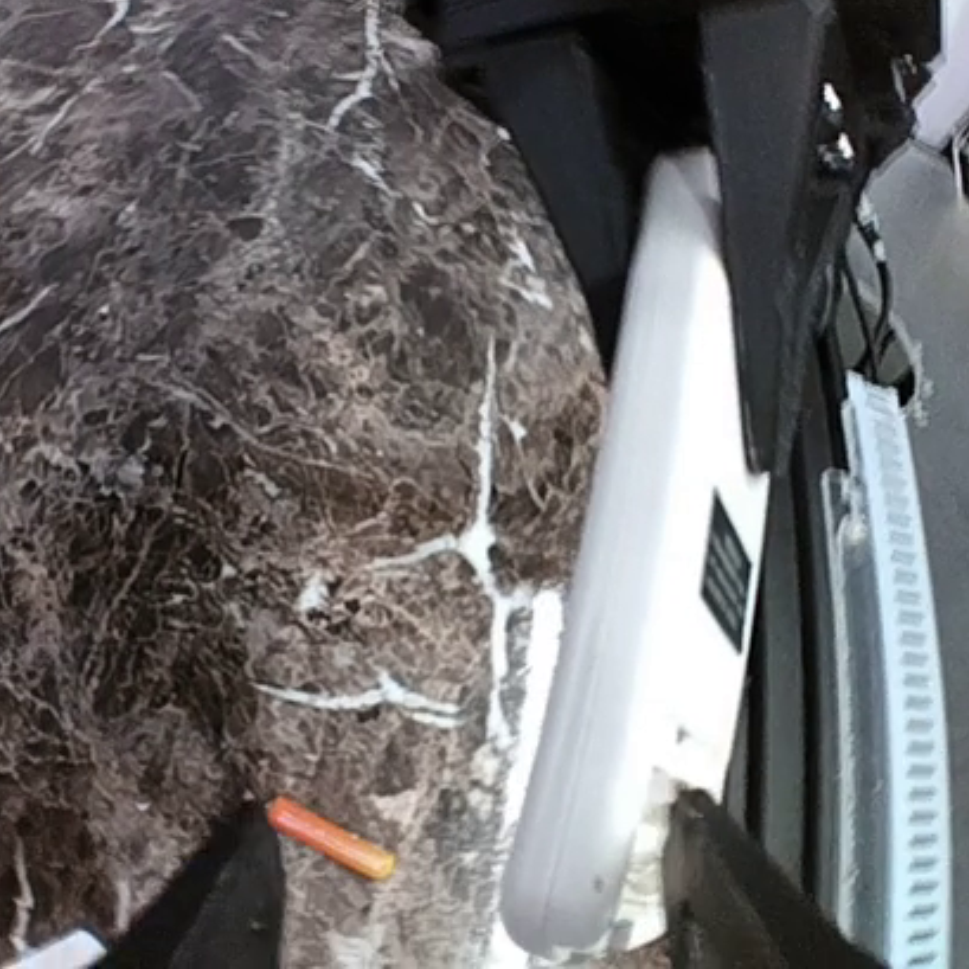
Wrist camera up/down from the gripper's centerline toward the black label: Up.
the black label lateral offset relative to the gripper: 3.7 cm right.
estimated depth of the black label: 11.4 cm.
